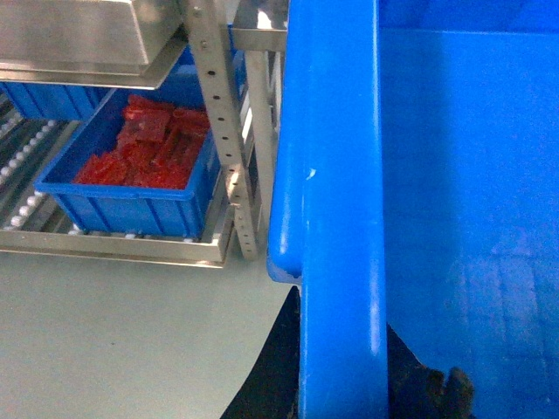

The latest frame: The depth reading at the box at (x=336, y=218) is 67 millimeters.
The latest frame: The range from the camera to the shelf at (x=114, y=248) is 869 millimeters.
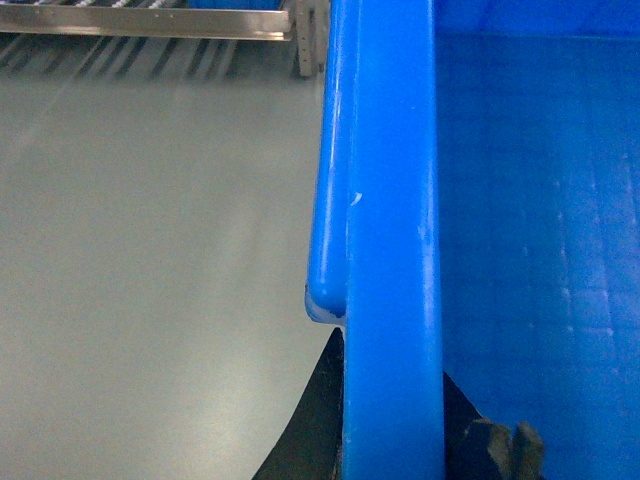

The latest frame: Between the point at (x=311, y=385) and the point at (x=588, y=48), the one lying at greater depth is the point at (x=588, y=48).
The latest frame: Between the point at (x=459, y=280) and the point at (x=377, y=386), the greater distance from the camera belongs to the point at (x=459, y=280).
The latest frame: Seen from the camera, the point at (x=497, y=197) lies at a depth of 233 millimeters.
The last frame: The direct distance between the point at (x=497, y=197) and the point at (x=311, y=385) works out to 200 millimeters.
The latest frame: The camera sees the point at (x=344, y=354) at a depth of 64 millimeters.
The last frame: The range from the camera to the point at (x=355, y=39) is 76 millimeters.
